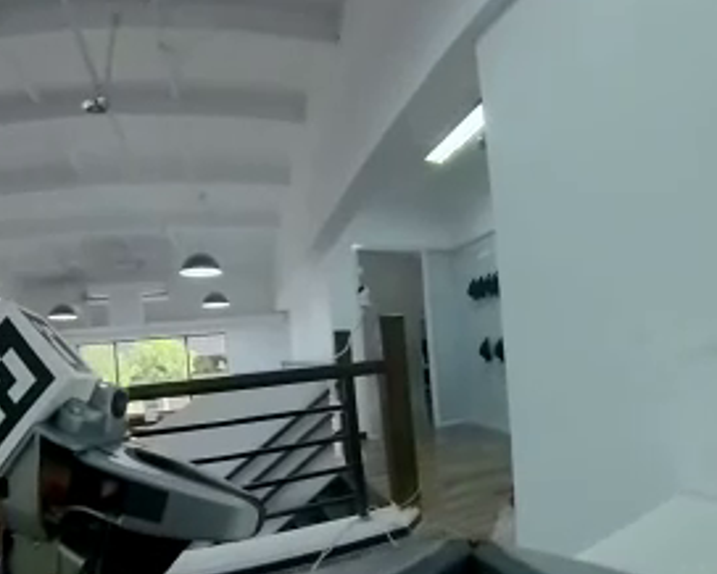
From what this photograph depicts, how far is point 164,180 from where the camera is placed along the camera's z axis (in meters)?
4.814

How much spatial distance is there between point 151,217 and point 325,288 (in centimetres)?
279.0

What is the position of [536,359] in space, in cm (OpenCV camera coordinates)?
(45.9, 18.3, 95.4)

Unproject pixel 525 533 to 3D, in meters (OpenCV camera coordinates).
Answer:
(0.466, 0.724, 0.954)

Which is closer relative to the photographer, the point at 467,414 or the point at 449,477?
the point at 449,477

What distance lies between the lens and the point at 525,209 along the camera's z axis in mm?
1011

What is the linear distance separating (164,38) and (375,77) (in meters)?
1.946

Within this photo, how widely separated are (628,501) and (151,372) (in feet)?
19.183

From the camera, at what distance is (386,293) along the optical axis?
4743 millimetres

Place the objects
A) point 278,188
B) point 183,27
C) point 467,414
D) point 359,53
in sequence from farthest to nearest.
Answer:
point 278,188, point 467,414, point 183,27, point 359,53

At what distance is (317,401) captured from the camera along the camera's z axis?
11.005 ft

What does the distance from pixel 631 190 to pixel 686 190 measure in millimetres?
128

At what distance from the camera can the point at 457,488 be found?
254.2 cm

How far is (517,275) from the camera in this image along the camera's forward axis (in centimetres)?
104.2

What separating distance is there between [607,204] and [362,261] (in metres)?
4.067

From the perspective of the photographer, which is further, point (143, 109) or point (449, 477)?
point (143, 109)

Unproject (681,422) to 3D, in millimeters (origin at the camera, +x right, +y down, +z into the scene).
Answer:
(578, 235, 539)

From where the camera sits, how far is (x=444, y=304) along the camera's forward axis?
15.142 ft

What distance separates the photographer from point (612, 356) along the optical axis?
0.713 meters

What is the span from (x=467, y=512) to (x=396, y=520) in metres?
0.489

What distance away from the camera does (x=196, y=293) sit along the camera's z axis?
545.9cm

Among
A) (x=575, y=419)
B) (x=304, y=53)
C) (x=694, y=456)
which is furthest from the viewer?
(x=304, y=53)

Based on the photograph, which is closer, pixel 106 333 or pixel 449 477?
pixel 449 477
